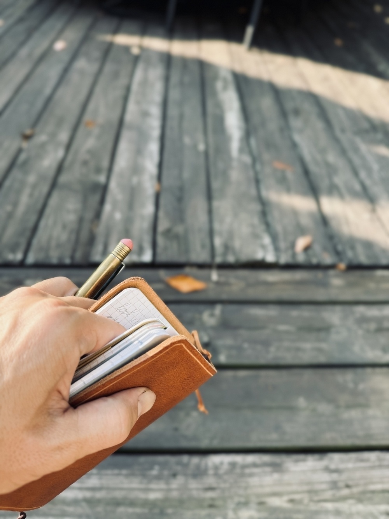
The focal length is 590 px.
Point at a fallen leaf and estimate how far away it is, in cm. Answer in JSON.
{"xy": [186, 283], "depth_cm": 105.6}
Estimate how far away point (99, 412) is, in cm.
49.5
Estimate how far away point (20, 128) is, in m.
1.51
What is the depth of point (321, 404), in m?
0.87
